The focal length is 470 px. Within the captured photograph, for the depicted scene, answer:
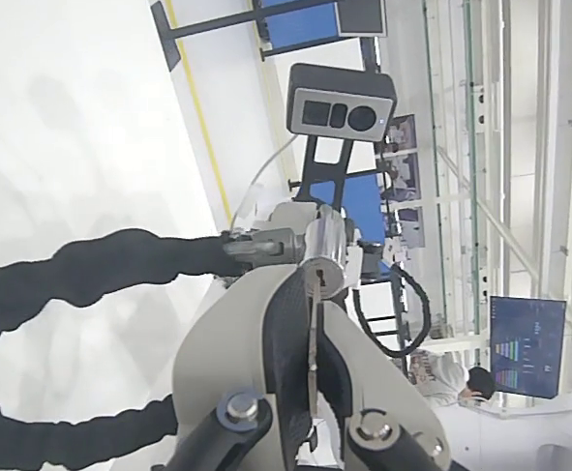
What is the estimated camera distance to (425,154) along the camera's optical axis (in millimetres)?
5118

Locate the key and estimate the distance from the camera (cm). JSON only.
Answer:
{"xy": [315, 338], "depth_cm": 12.0}

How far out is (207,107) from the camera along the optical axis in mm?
3096

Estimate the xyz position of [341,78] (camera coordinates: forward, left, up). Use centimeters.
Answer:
(30.7, -3.5, 9.9)

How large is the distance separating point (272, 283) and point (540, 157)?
5.305 m

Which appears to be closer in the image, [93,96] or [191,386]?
[191,386]

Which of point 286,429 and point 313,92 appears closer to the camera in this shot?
point 286,429

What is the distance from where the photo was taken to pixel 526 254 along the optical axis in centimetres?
513.8

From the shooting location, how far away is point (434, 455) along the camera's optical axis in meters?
0.078

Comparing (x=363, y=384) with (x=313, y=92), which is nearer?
(x=363, y=384)

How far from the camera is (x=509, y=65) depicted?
465.3 cm

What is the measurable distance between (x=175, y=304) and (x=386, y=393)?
475 mm

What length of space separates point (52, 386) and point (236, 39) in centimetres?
381.3

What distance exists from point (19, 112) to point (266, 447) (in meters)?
0.365

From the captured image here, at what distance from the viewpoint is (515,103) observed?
15.885 ft

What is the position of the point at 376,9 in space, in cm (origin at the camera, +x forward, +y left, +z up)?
(223.3, -41.8, 103.5)

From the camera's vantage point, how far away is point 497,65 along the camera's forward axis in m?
4.665

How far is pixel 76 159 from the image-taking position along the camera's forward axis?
16.59 inches
